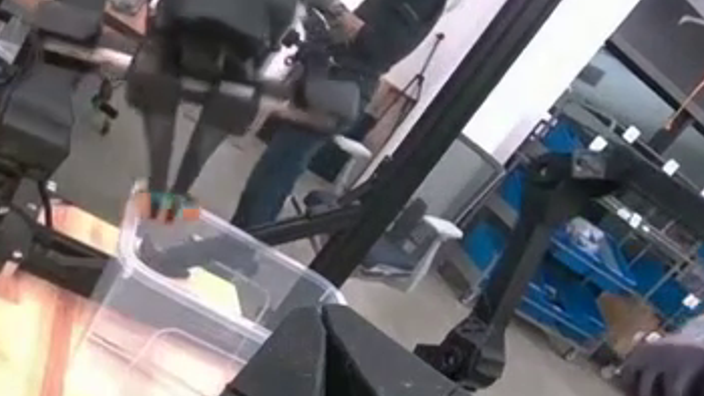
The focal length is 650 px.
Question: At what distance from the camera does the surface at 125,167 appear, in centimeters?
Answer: Approximately 323 centimeters

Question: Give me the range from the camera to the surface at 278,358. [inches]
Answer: Approximately 3 inches

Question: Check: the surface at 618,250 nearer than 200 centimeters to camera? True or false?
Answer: False

